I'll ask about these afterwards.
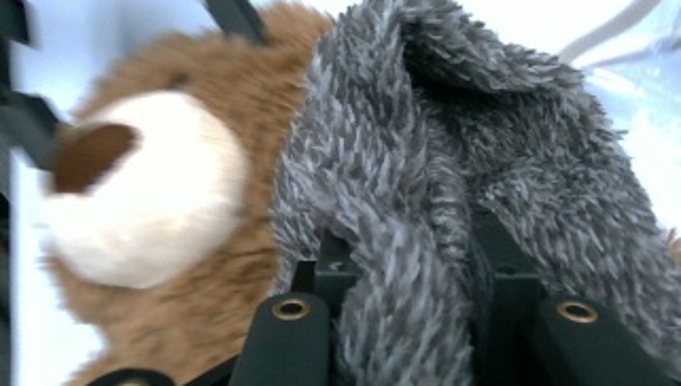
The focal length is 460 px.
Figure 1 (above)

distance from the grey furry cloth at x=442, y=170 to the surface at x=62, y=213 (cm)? 11.7 cm
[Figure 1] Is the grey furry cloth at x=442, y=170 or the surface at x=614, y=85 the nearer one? The grey furry cloth at x=442, y=170
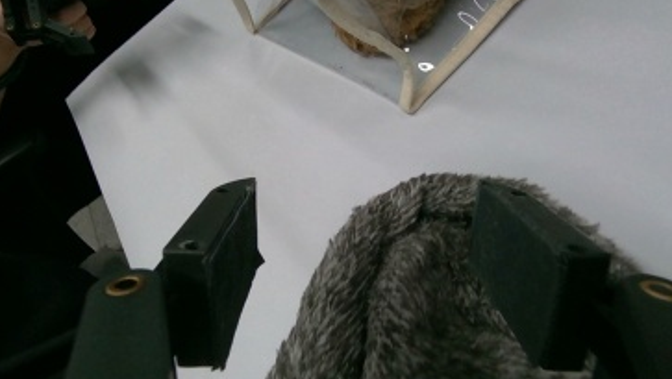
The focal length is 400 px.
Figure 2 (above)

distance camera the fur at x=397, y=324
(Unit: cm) 15.7 cm
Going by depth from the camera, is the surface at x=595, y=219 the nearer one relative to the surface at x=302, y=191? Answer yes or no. Yes
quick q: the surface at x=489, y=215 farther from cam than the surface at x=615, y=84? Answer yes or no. No
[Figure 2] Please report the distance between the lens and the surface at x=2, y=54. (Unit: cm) 45.8 cm
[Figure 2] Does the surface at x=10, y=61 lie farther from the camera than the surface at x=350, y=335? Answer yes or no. Yes
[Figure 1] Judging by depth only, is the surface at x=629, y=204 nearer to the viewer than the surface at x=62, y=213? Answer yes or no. Yes
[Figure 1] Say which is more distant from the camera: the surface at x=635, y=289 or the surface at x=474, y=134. The surface at x=474, y=134
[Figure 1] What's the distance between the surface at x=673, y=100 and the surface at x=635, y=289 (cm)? 23.4 cm
